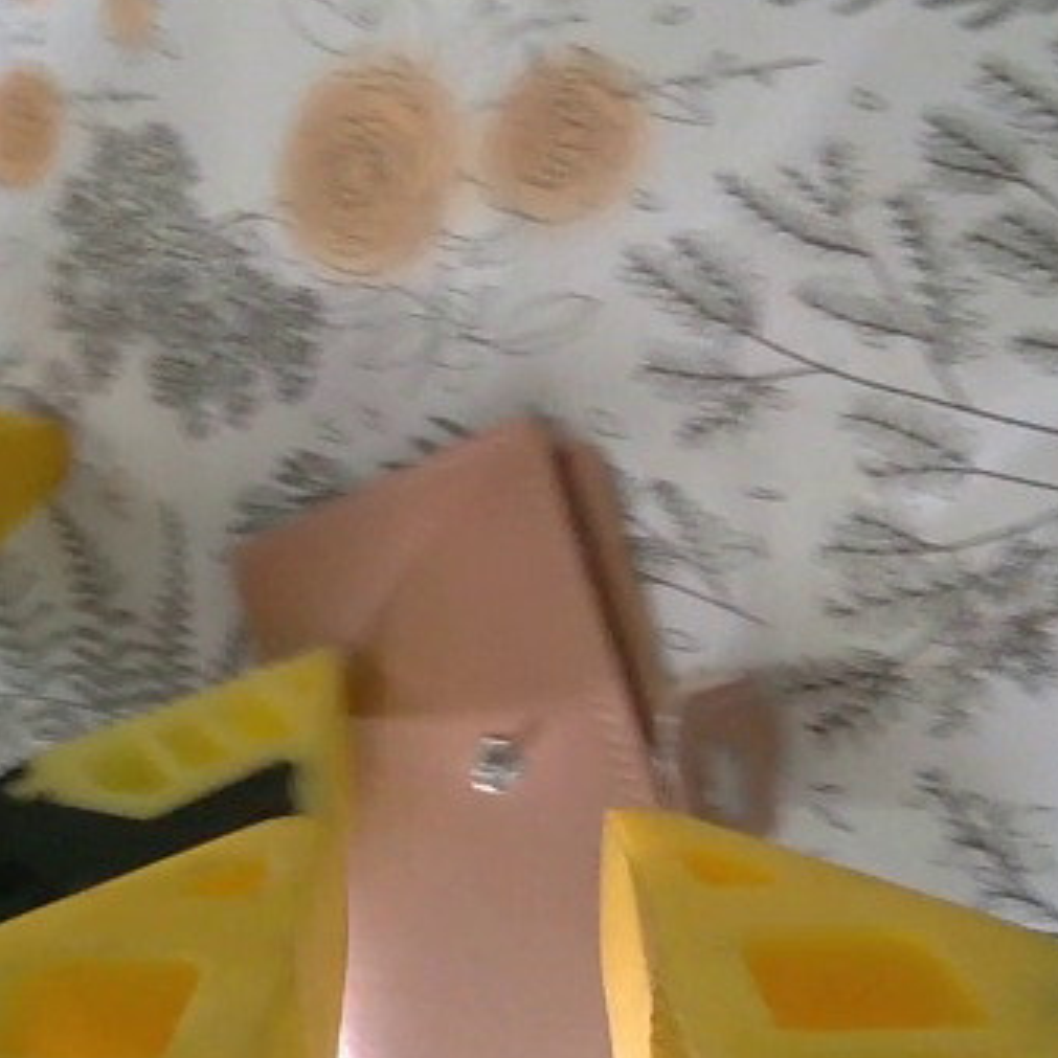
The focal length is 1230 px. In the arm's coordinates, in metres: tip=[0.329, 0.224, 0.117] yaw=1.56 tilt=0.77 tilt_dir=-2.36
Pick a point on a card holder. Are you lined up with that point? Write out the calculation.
Card holder: at (497, 657)
Spot straight below the gripper: (872, 681)
Error right in the picture ≈ -0.059 m
Error up in the picture ≈ 0.001 m
Picture right, in the arm's axes = (cos(yaw), sin(yaw)) = (cos(1.56), sin(1.56)) = (0.011, 1.000)
Picture up, in the arm's axes = (-sin(yaw), cos(yaw)) = (-1.000, 0.011)
Move = error right × picture right + error up × picture up = -0.059 × (0.011, 1.000) + 0.001 × (-1.000, 0.011) = (-0.002, -0.059) m
New position = tip + move = (0.329, 0.224) + (-0.002, -0.059) = (0.327, 0.165) m
Length of the move = √((-0.002)² + (-0.059)²) = 0.059 m
Lined up (within 0.02 m)? 0.059 ≥ 0.02, so no
